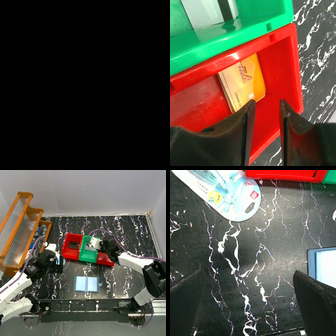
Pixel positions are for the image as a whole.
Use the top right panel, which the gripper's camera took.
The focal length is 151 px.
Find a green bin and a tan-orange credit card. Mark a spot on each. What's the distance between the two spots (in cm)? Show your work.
Green bin: pixel (231, 31), depth ≈ 11.4 cm
Tan-orange credit card: pixel (243, 81), depth ≈ 20.3 cm
Offset in the image plane ≈ 3.7 cm
Depth offset = 20.3 - 11.4 = 8.9 cm
Total distance = sqrt(offset in the image plane^2 + depth offset^2) = sqrt(3.7^2 + 8.9^2) = 9.6 cm
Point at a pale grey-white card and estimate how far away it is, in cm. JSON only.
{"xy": [201, 12], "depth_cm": 15.5}
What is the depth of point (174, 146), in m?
0.032
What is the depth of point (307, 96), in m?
0.366
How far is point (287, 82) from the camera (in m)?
0.193
